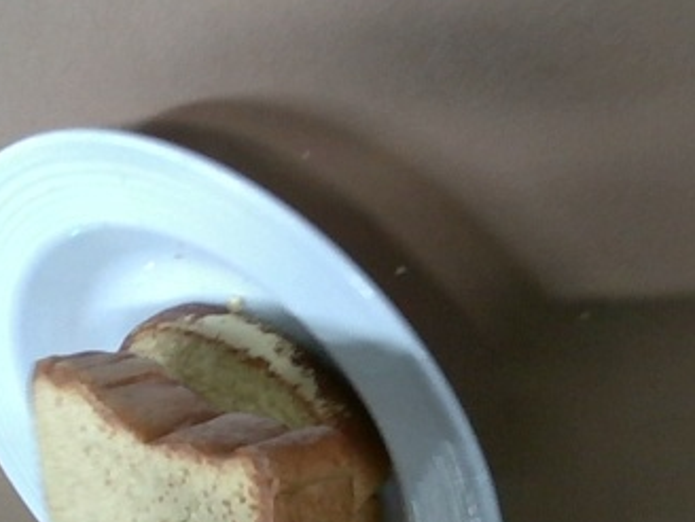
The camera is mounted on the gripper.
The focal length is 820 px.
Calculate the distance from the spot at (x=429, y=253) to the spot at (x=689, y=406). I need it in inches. 3
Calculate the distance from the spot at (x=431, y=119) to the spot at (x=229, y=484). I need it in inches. 4
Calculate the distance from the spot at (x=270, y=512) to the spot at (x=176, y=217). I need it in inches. 4
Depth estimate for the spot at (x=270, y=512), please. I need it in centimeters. 15
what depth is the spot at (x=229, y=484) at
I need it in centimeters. 15
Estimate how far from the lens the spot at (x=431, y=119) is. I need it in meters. 0.20
